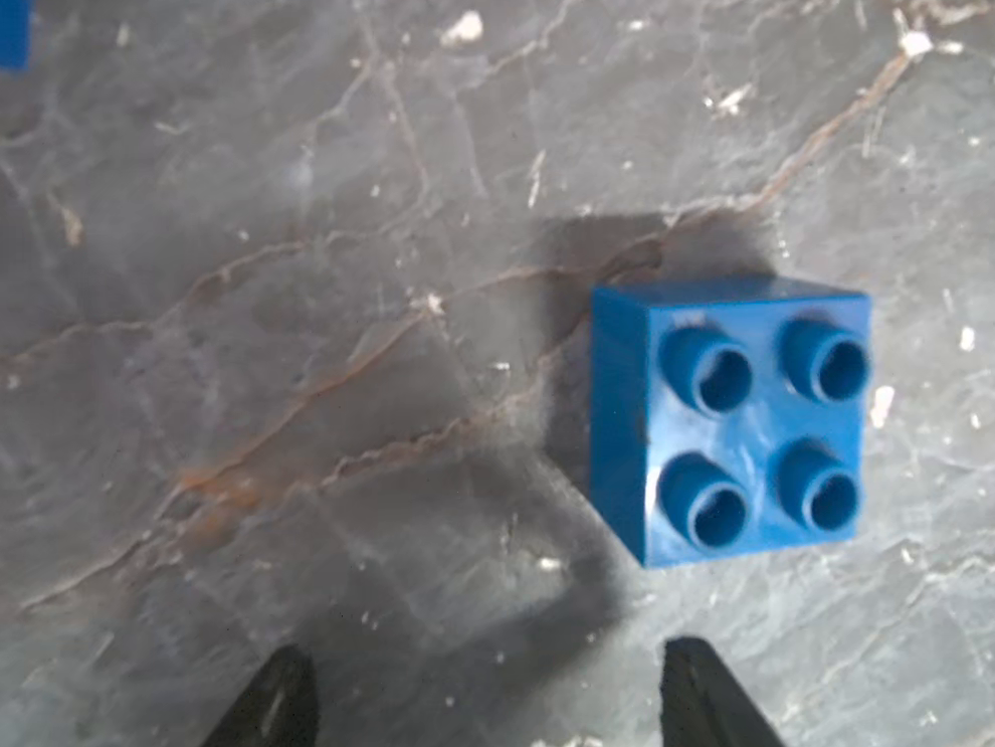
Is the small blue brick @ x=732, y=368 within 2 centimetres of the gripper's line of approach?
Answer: nope
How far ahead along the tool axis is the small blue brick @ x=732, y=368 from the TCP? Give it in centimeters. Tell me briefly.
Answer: Looks like 1.1 centimetres.
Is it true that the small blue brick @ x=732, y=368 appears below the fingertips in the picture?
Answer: Nope.
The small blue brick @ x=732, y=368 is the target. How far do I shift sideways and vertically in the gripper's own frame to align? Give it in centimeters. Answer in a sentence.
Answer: It's 3.2 centimetres to the right and 4.3 centimetres up in the gripper's frame.
